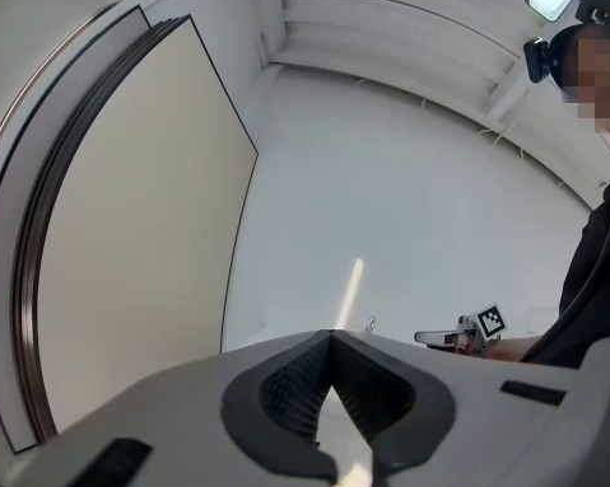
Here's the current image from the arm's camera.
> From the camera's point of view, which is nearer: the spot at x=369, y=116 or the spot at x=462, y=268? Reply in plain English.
That's the spot at x=462, y=268.
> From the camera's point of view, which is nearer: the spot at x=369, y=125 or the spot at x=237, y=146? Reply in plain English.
That's the spot at x=237, y=146.
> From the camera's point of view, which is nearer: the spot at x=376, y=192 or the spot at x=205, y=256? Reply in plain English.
That's the spot at x=205, y=256.
